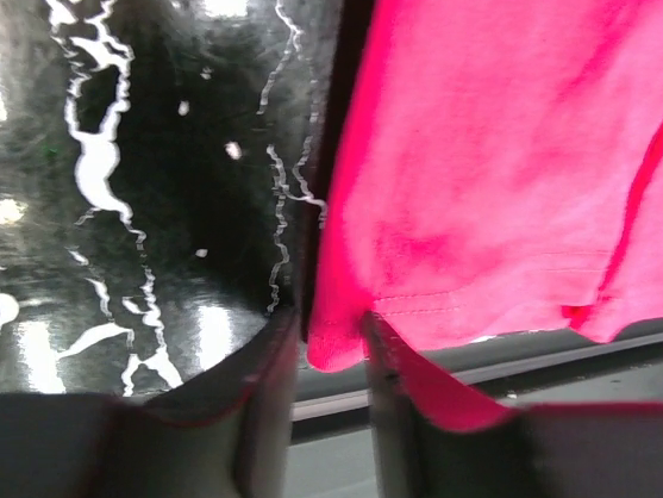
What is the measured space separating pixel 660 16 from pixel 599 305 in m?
0.105

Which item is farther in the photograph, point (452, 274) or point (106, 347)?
point (452, 274)

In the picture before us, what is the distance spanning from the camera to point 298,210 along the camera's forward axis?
0.428ft

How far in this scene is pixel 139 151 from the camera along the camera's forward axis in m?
0.106

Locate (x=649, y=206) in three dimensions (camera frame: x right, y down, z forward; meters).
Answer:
(0.121, -0.016, 0.174)

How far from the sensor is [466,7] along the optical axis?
0.111 metres

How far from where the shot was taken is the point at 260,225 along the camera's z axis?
128 mm

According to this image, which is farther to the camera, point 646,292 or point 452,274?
point 646,292

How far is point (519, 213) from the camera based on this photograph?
0.151 m

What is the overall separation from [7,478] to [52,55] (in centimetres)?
8.7

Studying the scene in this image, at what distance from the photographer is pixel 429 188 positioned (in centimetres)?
13.4

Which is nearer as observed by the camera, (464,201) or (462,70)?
(462,70)

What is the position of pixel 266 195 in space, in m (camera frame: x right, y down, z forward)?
(-0.017, -0.014, 0.124)

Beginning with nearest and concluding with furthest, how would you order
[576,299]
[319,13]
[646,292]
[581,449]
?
[581,449], [319,13], [576,299], [646,292]

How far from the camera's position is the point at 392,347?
107 mm

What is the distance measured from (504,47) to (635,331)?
213 millimetres

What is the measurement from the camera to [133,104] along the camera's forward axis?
0.331 feet

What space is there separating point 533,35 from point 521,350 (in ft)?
0.485

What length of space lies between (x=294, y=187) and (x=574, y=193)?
9.4 cm

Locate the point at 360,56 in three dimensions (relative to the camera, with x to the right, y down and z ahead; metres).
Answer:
(0.007, -0.046, 0.113)

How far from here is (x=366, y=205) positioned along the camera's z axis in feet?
0.418

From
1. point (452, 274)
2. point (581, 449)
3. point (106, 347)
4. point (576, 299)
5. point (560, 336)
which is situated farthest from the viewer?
point (560, 336)

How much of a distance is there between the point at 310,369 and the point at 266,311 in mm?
37
